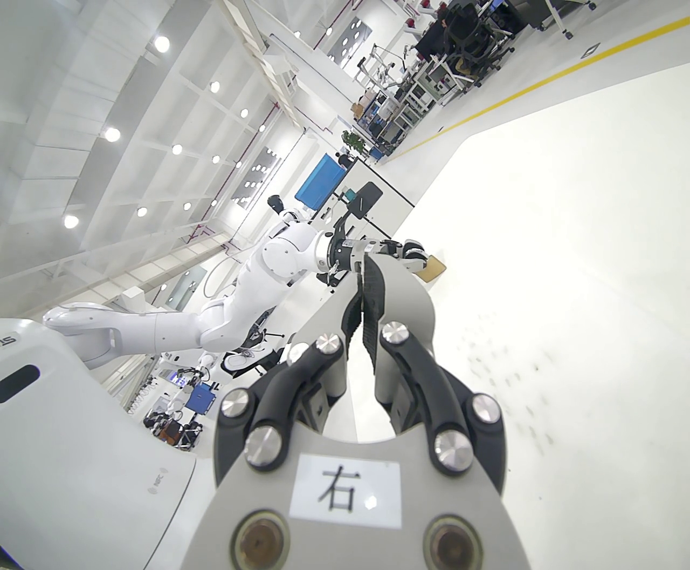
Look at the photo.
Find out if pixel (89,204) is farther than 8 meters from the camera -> no
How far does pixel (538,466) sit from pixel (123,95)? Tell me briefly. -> About 4.62 meters.
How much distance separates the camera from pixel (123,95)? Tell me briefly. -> Looks like 2.90 meters.
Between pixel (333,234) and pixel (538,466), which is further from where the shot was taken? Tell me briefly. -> That's pixel (333,234).
